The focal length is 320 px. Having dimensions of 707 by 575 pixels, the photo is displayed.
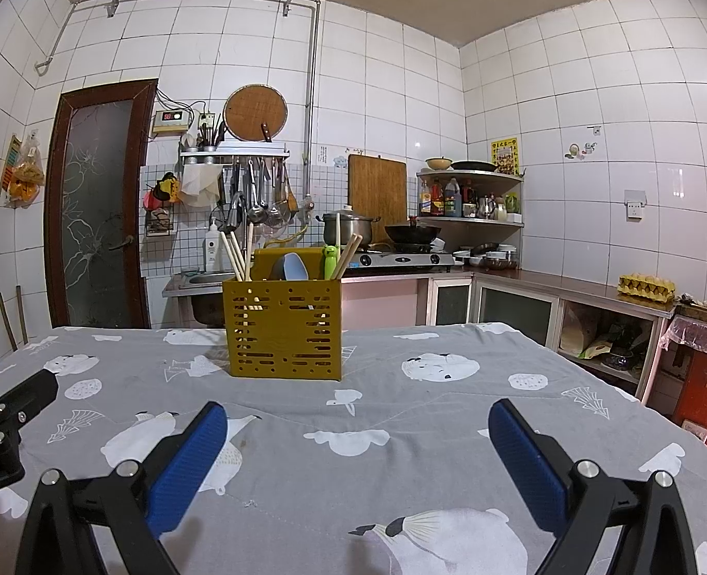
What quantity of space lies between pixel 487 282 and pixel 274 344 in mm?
1453

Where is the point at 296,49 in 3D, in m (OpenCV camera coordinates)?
(-0.358, -1.513, 1.581)

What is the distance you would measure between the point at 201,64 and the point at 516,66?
2.13m

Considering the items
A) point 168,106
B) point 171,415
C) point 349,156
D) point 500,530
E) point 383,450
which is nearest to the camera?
point 500,530

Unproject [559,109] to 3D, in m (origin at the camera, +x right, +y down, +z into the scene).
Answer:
(1.334, -1.190, 1.521)

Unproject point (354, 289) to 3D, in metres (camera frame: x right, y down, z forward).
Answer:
(0.002, 0.007, 1.414)

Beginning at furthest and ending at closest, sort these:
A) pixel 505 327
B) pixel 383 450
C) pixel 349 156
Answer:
pixel 349 156, pixel 505 327, pixel 383 450

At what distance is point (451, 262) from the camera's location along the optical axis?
1.68 metres

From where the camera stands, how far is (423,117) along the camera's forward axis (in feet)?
6.83

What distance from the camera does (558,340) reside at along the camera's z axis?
122.5 cm

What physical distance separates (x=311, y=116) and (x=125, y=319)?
5.133 ft

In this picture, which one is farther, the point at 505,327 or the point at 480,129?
the point at 480,129

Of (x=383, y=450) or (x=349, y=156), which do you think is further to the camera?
(x=349, y=156)

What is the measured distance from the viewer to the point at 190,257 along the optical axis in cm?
153.1

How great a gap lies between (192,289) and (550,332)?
151.1cm

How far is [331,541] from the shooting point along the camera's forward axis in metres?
0.15

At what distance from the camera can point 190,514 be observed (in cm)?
15.8

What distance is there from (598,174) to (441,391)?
1873 mm

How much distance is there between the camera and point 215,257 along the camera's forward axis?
1538 millimetres

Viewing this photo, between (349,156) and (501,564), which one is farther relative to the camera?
(349,156)

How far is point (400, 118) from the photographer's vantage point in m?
2.00

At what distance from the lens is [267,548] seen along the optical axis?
5.59 inches

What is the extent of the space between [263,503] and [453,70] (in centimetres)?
297.5
